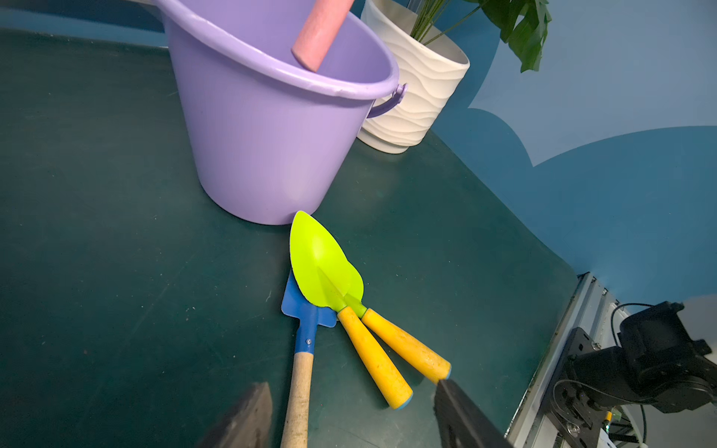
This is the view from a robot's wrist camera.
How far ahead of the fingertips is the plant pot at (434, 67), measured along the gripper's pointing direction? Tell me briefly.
0.378 m in the pointing direction.
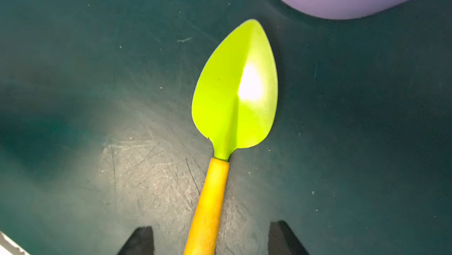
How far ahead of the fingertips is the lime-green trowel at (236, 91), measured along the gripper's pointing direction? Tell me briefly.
0.129 m in the pointing direction.
